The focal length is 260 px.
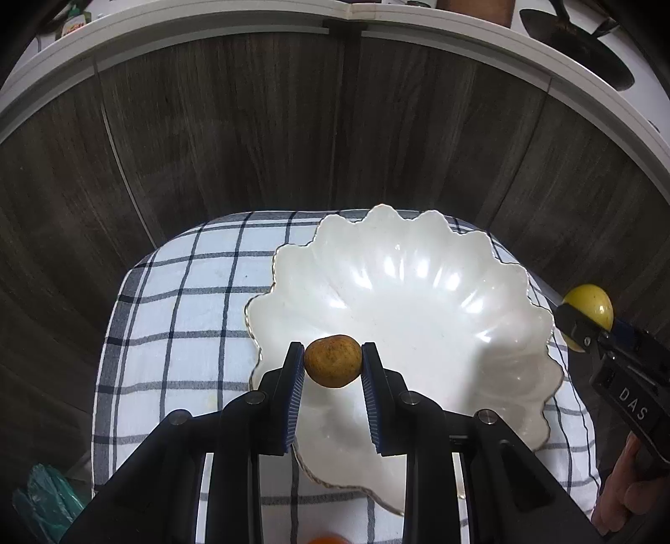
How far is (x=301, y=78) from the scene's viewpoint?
353 mm

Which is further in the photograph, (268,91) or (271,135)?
(271,135)

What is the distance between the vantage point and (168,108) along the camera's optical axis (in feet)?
0.76

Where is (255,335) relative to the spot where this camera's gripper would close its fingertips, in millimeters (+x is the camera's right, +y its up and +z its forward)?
(-54, -2, 47)

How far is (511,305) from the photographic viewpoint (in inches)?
9.07

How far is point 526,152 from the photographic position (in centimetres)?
27.7

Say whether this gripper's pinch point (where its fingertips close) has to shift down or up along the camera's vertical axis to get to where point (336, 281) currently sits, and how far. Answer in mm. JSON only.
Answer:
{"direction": "up", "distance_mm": 38}

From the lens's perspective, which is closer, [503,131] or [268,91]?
[503,131]

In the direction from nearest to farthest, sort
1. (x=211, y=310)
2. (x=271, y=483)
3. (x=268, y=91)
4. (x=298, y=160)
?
1. (x=271, y=483)
2. (x=211, y=310)
3. (x=268, y=91)
4. (x=298, y=160)

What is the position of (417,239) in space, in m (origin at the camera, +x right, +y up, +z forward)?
(0.097, 0.050, 0.274)

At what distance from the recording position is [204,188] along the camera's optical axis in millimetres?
368

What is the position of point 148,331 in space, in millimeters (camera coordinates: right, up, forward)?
(-199, -51, 226)

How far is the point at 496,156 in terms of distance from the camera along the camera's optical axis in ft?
1.06

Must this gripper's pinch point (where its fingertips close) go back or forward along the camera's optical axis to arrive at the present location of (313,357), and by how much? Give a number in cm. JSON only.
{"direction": "back", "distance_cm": 2.1}

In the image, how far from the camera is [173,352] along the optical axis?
0.714 feet

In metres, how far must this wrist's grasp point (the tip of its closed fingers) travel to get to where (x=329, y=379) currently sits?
0.03

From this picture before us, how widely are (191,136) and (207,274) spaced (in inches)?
8.35

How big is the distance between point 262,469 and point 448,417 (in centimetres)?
17.6

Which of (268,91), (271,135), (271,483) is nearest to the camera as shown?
(271,483)

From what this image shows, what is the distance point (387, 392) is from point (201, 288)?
0.25 metres

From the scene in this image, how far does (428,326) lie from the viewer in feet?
0.84

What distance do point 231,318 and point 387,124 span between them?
0.44m

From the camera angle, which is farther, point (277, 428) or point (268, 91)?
point (268, 91)

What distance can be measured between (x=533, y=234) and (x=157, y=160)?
616mm

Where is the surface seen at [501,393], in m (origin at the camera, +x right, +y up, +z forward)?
(0.167, -0.107, 0.194)

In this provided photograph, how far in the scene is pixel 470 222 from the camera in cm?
43.5

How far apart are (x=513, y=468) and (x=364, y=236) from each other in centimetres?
24.6
